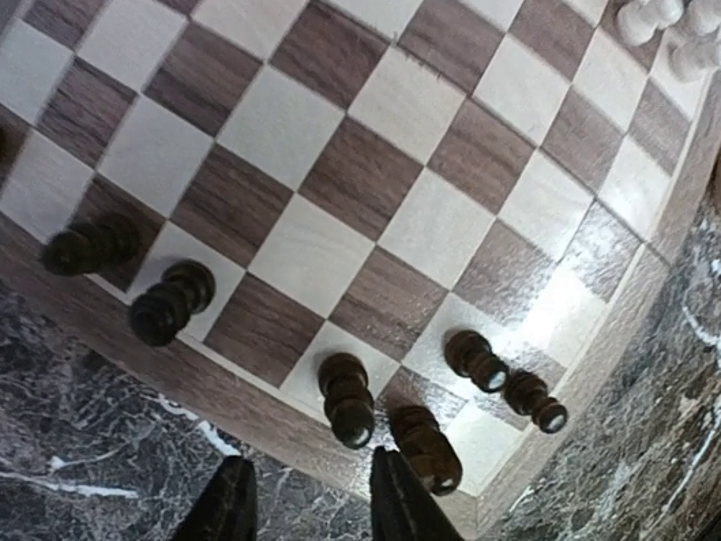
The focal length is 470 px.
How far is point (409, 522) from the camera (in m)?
0.063
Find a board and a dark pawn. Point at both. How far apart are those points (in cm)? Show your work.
Board: pixel (359, 106), depth ≈ 14.6 cm
Dark pawn: pixel (349, 410), depth ≈ 11.9 cm
Gap across the image ≈ 8.8 cm
Depth gap = 14.6 - 11.9 = 2.7 cm
Distance = √(gap across the image² + depth gap²) = √(8.8² + 2.7²) = 9.2 cm
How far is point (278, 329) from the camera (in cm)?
15.2
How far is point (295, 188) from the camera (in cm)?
14.8
